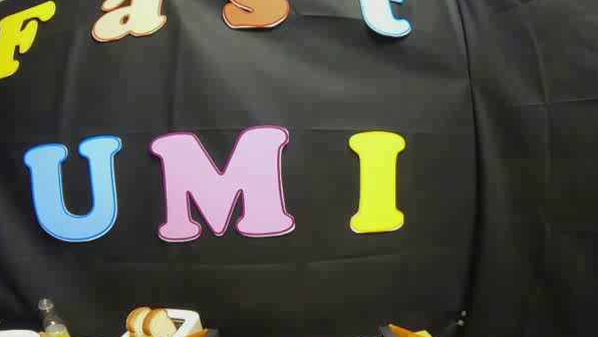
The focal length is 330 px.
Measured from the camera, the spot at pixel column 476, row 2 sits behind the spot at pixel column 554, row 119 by 241 millimeters.
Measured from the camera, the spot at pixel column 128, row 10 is 766 millimeters away.
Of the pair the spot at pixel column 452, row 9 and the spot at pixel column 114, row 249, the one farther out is the spot at pixel column 452, row 9.
